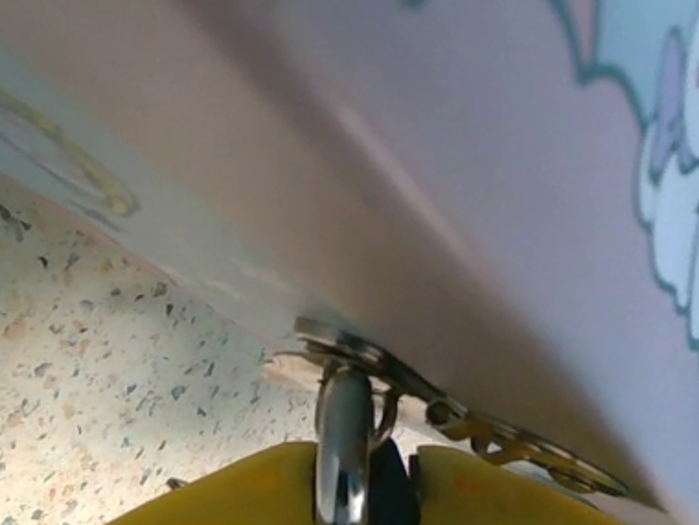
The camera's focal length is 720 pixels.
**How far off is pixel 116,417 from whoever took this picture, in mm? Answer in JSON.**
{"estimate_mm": 138}

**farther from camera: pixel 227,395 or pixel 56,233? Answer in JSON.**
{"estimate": "pixel 227,395"}

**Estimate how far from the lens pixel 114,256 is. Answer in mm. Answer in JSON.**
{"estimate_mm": 125}

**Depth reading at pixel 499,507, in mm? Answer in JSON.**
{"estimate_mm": 74}

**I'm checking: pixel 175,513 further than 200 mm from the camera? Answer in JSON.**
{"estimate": false}

